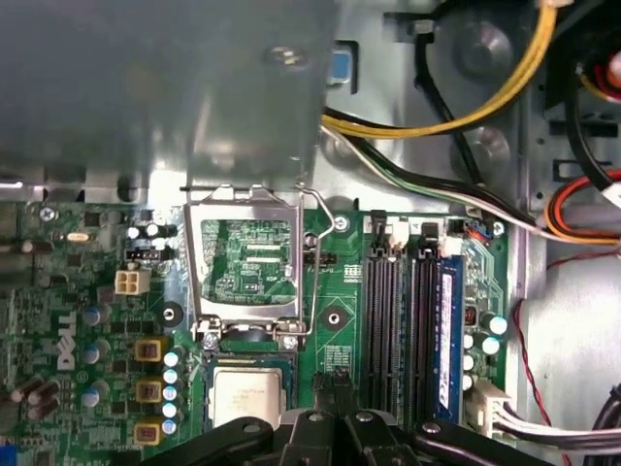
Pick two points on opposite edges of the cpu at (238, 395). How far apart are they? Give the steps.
Actual size ≈ 3.4 cm
Edges: (208, 395), (285, 397)
Apparent size = √((285 - 208)² + (397 - 395)²) = 77 px
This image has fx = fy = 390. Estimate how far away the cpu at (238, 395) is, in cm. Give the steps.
Depth = focal length × actual size / apparent size = 390 × 3.4 / 77 = 17.2 cm
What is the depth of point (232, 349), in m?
0.17
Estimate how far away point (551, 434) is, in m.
0.14
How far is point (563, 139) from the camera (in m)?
0.18
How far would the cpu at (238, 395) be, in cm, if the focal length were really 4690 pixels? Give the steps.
Depth = focal length × actual size / apparent size = 4690 × 3.4 / 77 = 207.1 cm
